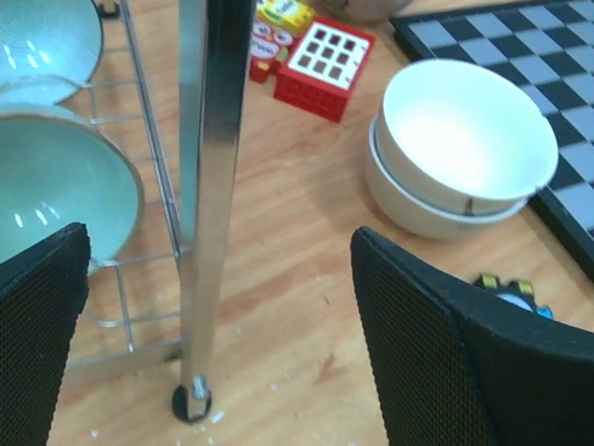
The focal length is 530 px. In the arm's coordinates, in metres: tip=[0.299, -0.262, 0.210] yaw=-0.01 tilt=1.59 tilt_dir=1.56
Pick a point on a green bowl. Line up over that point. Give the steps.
Green bowl: pixel (13, 13)
Going straight down, the gripper lands at: (219, 237)
Error right in the image ≈ -0.141 m
Error up in the image ≈ 0.237 m
Image right, in the arm's axes = (cos(yaw), sin(yaw)) = (cos(-0.01), sin(-0.01)) = (1.000, -0.010)
Image up, in the arm's axes = (-sin(yaw), cos(yaw)) = (0.010, 1.000)
Move = error right × image right + error up × image up = -0.141 × (1.000, -0.010) + 0.237 × (0.010, 1.000) = (-0.139, 0.238) m
Goal = tip + move = (0.299, -0.262) + (-0.139, 0.238) = (0.160, -0.024) m
Length of the move = √((-0.139)² + 0.238²) = 0.276 m
Lined up already (within 0.02 m)? 0.276 ≥ 0.02, so no
